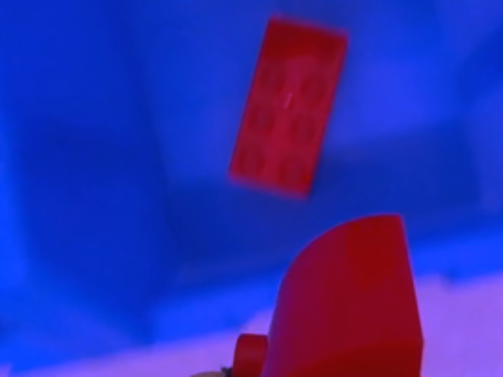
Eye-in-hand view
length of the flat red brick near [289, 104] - 2.6 in.
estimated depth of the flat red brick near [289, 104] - 8.4 in.
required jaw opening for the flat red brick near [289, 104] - 1.2 in.
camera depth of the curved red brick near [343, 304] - 2.5 in.
